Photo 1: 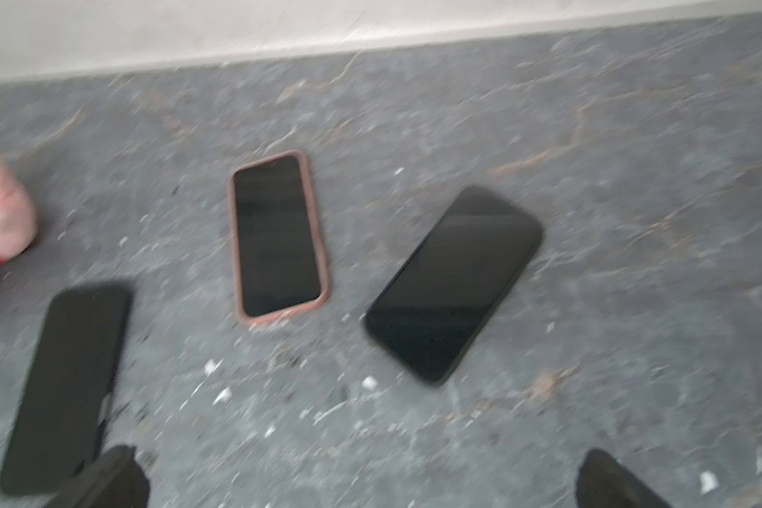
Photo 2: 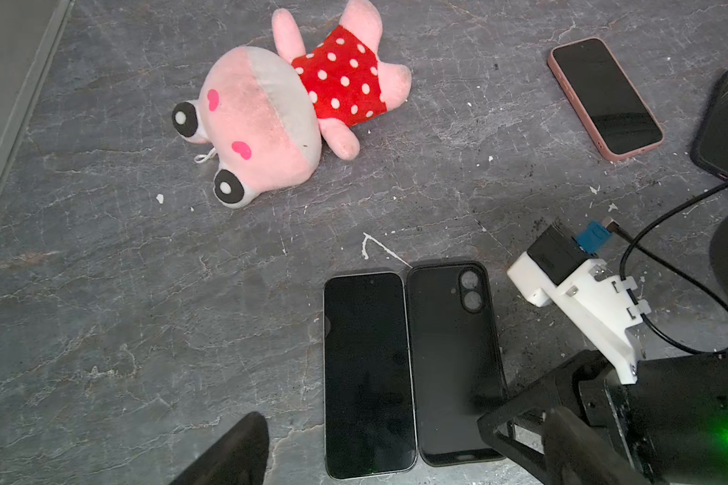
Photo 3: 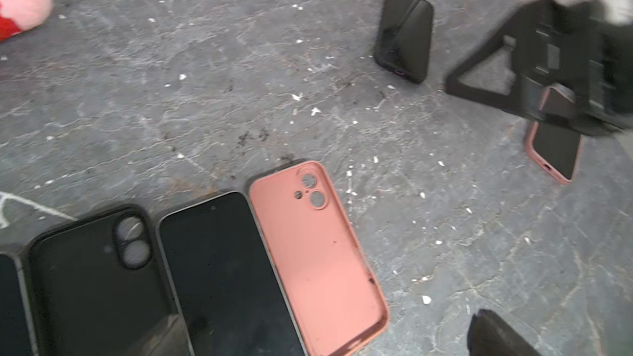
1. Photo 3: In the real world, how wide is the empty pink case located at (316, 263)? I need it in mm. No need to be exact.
76 mm
